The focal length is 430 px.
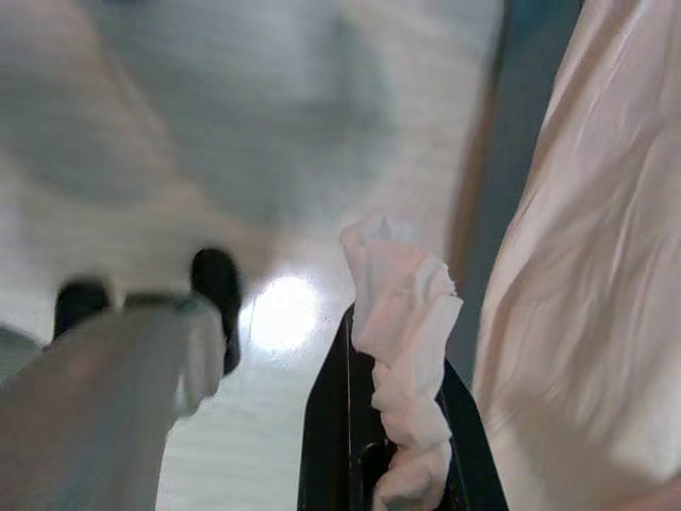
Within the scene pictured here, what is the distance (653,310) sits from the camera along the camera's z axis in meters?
0.211

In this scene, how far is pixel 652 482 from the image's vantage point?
7.85 inches

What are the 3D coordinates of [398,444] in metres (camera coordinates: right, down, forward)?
(0.009, 0.029, 0.065)

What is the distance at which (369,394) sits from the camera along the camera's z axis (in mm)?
71

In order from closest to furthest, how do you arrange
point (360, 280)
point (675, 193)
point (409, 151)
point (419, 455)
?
point (419, 455), point (360, 280), point (675, 193), point (409, 151)

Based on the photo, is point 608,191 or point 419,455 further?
point 608,191

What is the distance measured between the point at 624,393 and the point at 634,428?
0.054 ft

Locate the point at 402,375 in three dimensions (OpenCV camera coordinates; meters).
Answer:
(0.010, 0.019, 0.068)

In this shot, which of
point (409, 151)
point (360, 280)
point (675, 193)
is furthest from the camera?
point (409, 151)

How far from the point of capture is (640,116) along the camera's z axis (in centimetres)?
23.8

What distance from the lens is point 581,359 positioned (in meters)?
0.248

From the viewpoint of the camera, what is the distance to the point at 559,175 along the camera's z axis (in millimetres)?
289

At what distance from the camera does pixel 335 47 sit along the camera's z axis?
0.573 meters

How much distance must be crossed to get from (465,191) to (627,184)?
1.258 ft

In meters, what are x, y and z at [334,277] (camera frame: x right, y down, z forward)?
(-0.007, 0.036, 0.608)

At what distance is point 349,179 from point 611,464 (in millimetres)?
458

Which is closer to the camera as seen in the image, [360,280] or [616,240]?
[360,280]

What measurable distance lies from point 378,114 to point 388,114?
1.5 cm

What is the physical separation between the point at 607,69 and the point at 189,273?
0.510 meters

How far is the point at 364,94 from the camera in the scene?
1.944 feet

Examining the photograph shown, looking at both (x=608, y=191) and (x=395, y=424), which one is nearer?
(x=395, y=424)

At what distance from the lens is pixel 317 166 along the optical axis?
0.600 m

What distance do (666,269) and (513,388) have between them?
130 millimetres
